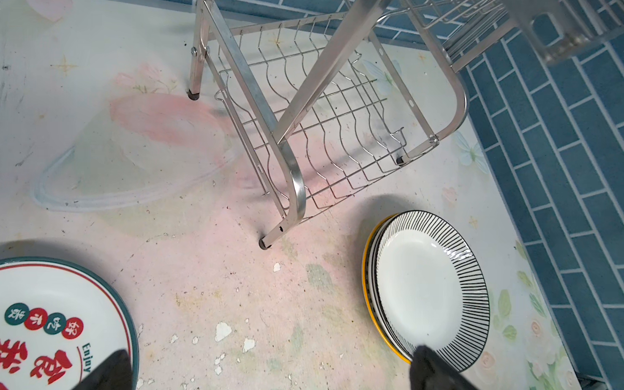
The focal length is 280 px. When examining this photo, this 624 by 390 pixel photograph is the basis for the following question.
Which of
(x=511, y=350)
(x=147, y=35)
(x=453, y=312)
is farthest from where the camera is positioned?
(x=511, y=350)

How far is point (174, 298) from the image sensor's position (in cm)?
30.6

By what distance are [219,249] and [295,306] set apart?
122 millimetres

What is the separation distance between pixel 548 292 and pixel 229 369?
27.07 inches

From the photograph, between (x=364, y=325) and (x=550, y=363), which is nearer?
(x=364, y=325)

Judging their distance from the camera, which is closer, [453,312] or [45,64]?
[45,64]

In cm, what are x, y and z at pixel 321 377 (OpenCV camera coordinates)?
(0.9, 21.3, 36.4)

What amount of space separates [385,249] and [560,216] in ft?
1.439

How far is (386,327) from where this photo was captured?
37.3 centimetres

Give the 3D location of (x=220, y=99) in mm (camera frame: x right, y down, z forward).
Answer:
(-140, -133, 408)

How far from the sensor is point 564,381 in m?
0.581

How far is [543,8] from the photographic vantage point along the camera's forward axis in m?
0.111

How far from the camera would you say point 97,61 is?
0.336 metres

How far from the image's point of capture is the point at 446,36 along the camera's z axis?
747 millimetres

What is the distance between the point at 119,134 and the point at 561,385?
0.813 m

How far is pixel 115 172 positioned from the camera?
311 millimetres

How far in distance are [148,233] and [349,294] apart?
11.02 inches

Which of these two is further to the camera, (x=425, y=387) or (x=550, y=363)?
(x=550, y=363)

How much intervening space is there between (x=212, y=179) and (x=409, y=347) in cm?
32.6

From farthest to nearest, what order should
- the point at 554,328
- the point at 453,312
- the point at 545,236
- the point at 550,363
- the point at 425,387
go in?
the point at 545,236
the point at 554,328
the point at 550,363
the point at 453,312
the point at 425,387

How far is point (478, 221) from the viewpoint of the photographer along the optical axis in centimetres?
60.7

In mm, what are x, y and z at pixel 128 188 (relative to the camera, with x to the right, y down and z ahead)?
(-222, -7, 313)

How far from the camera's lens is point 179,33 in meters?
0.408
